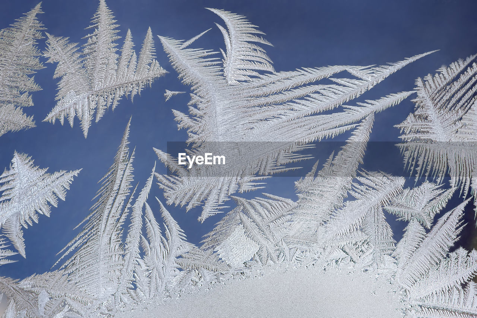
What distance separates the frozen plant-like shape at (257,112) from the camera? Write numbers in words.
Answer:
seven centimetres
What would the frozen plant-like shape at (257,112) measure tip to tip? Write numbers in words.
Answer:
six centimetres
